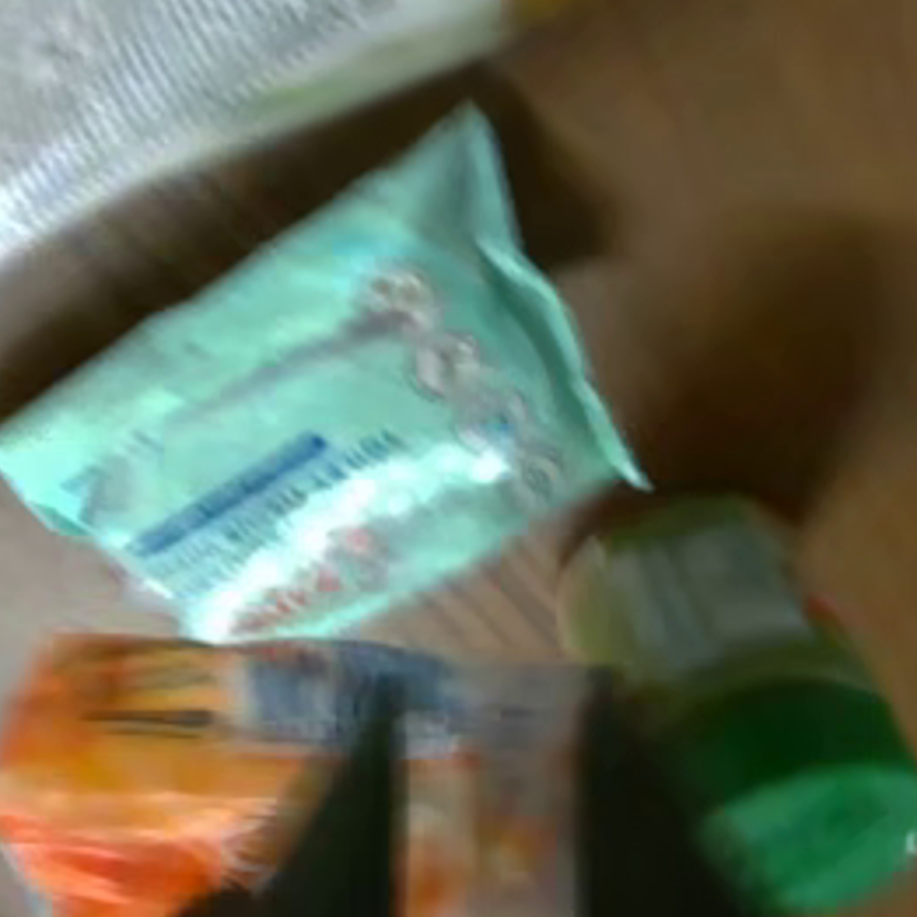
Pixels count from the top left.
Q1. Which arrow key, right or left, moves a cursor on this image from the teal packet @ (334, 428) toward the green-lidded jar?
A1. Right

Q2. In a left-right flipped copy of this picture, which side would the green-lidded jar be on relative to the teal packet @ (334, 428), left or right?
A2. Left

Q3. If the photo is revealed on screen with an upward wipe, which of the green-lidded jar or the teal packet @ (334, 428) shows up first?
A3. The green-lidded jar

